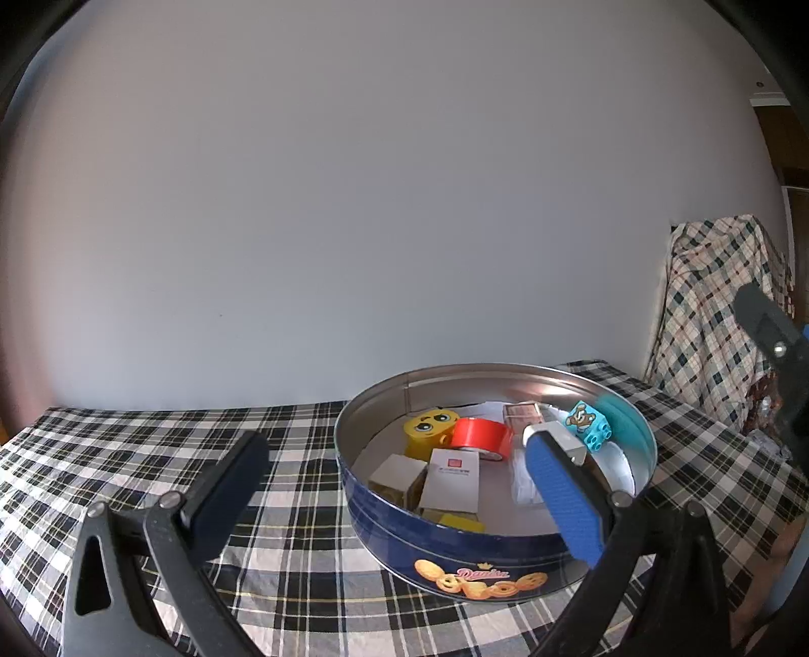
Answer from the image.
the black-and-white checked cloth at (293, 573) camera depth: 150 mm
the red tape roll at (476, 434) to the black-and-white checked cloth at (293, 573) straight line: 181 mm
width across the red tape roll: 29 mm
